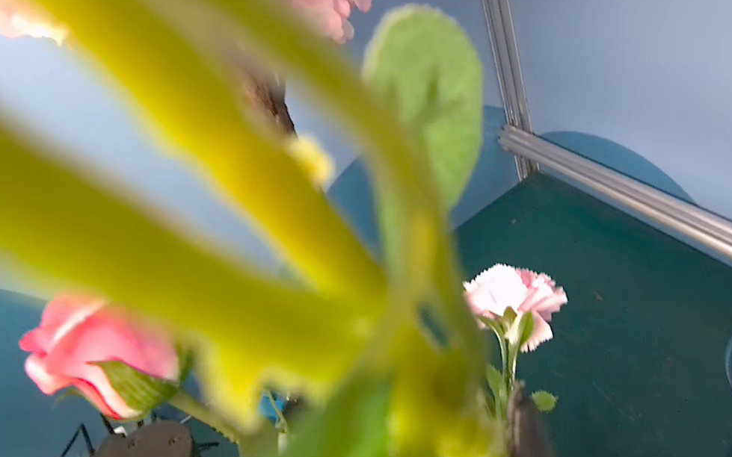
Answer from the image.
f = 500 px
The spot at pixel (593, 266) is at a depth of 758 millimeters.
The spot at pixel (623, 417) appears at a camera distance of 573 millimeters.
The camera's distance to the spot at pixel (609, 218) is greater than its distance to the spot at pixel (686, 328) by 207 millimeters.
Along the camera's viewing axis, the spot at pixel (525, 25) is 813 millimeters out.
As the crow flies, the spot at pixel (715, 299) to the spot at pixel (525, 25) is 512 millimeters.
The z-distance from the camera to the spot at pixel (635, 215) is 755 millimeters.
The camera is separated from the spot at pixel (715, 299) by 634 millimeters.
